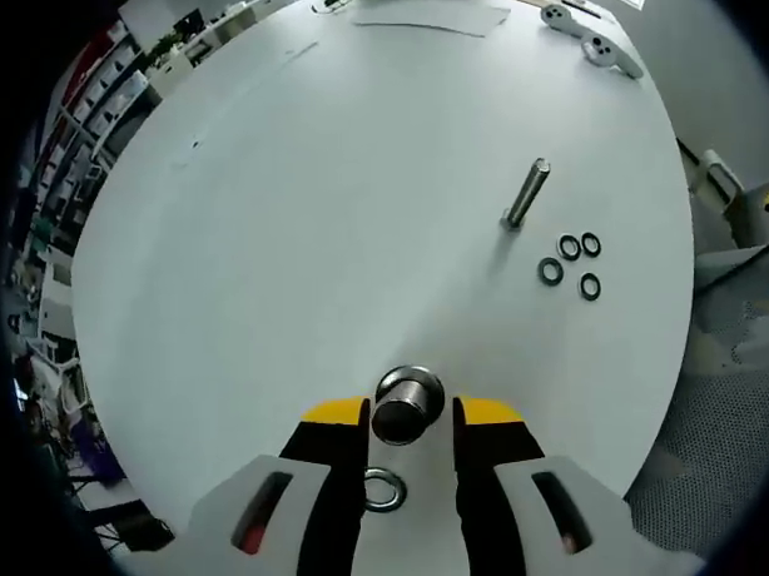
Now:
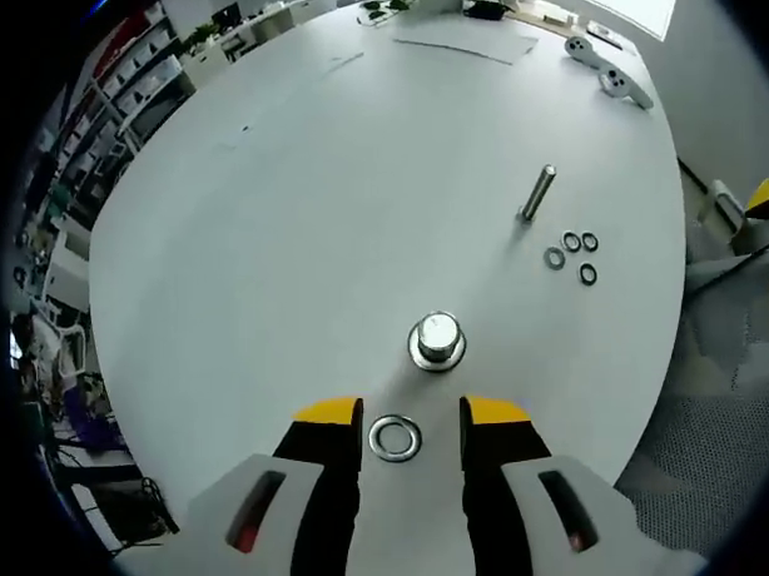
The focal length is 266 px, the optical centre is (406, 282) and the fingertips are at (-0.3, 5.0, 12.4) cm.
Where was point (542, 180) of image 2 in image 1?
[533, 178]
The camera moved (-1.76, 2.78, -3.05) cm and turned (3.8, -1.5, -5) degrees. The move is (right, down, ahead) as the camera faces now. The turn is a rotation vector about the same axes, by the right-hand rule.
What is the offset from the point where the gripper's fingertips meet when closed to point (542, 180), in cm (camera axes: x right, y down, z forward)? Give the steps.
In image 1: (533, 178)
Lens distortion: too large to triangulate
Depth by eye ≈ 15.1 cm
Right of the camera ≈ 9.1 cm
Down from the camera ≈ -6.7 cm
Offset = (right, down, depth) - fingertips = (9.1, -6.7, 15.1) - (-0.3, 5.0, 12.4) = (9.4, -11.7, 2.7) cm
If I closed now, would that point be between the fingertips? no
